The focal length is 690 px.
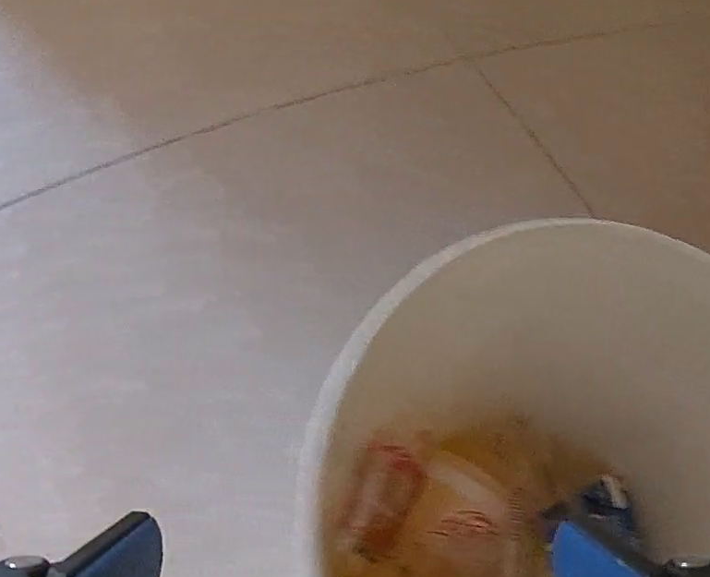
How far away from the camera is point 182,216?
21.92 inches

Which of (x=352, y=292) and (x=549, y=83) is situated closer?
(x=352, y=292)

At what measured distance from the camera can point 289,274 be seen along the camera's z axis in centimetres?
53.4

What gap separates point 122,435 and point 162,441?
0.03 metres

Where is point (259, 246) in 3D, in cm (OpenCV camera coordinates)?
(-7.5, -3.4, 54.5)

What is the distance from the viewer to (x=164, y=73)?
0.65 m

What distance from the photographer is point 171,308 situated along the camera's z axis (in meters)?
0.51

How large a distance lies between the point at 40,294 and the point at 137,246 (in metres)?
0.09

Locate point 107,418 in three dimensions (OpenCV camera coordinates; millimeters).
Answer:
(-176, 89, 461)

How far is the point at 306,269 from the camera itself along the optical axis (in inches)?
21.27

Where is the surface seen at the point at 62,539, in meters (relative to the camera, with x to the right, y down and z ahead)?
(-0.200, 0.165, 0.414)

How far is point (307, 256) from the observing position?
21.55 inches

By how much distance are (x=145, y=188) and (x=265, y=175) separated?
0.342 ft

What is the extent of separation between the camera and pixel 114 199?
564 mm

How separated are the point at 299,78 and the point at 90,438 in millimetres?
394

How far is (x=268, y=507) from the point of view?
1.409ft

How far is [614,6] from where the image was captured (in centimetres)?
80.0

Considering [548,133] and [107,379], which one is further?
[548,133]

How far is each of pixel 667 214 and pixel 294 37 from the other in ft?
1.37

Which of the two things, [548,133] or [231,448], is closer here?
[231,448]

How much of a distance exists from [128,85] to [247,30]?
140 mm
